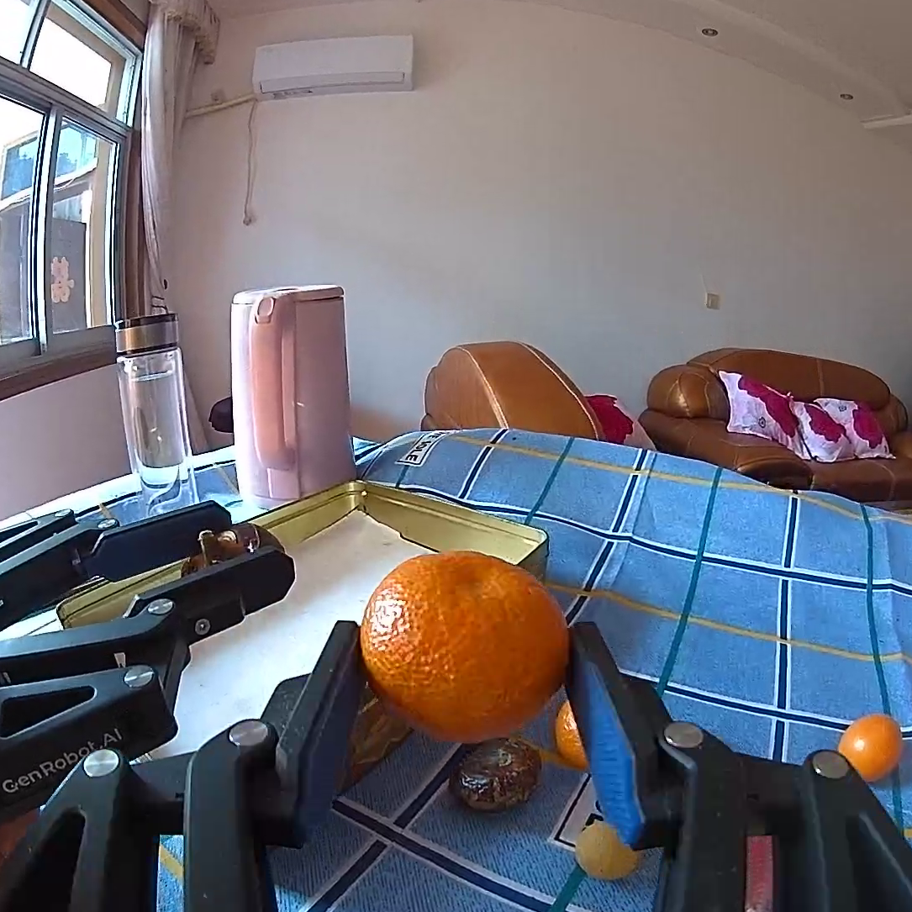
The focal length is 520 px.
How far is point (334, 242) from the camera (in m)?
2.249
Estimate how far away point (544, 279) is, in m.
2.440
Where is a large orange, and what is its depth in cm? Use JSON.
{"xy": [462, 633], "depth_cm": 9.9}
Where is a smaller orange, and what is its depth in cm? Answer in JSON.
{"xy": [873, 743], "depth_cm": 17.5}
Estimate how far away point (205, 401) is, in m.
2.440
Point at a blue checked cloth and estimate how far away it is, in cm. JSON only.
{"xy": [784, 618], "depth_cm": 32.4}
